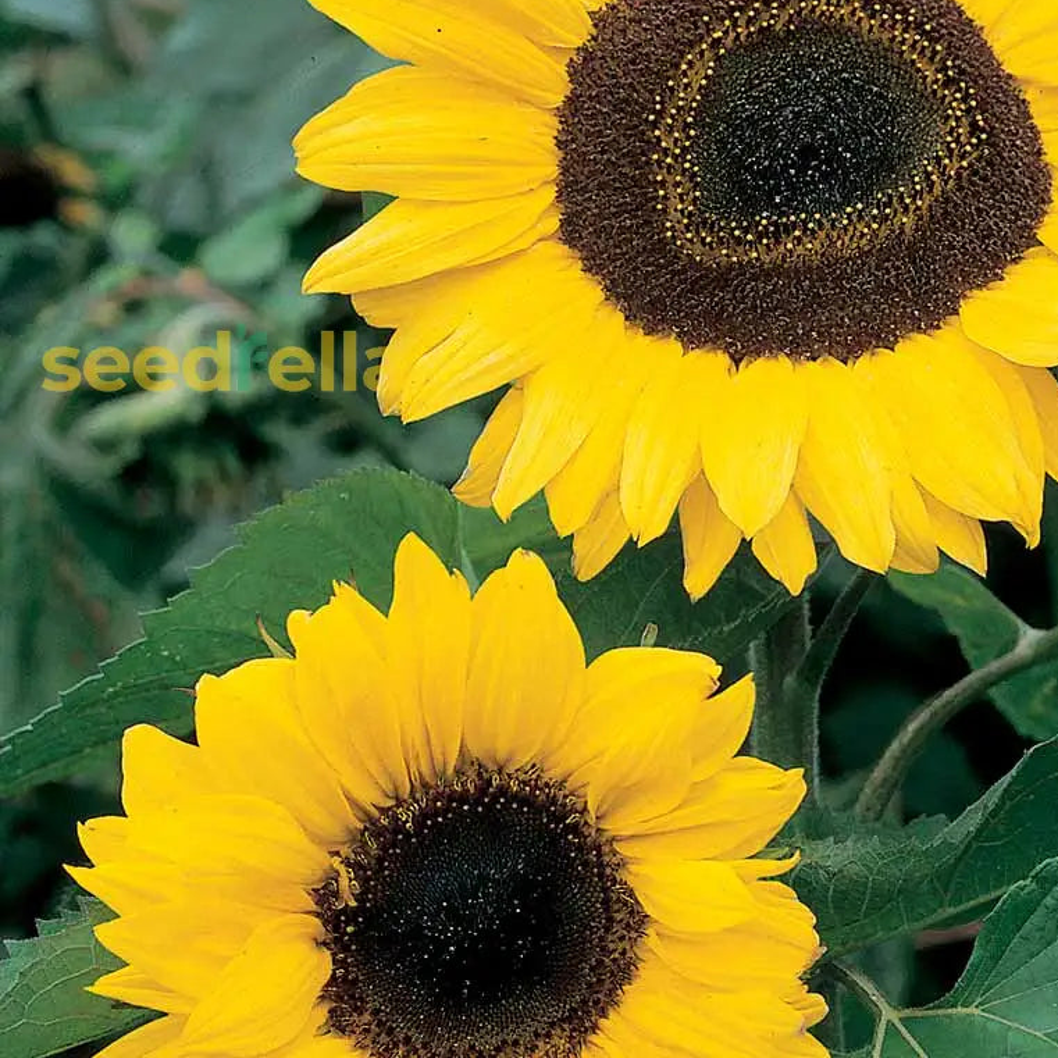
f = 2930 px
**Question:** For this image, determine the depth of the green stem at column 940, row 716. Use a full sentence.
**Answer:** The z-distance from the camera to the green stem at column 940, row 716 is 650 mm.

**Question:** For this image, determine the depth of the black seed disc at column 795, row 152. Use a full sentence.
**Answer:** The z-distance from the camera to the black seed disc at column 795, row 152 is 619 mm.

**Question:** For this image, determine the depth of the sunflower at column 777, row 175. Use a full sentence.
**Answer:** The z-distance from the camera to the sunflower at column 777, row 175 is 619 mm.

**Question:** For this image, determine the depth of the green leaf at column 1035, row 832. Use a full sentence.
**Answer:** The z-distance from the camera to the green leaf at column 1035, row 832 is 602 mm.

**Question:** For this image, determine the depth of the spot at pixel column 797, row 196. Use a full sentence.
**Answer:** The z-distance from the camera to the spot at pixel column 797, row 196 is 618 mm.

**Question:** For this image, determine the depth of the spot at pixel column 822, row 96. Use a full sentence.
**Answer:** The z-distance from the camera to the spot at pixel column 822, row 96 is 622 mm.

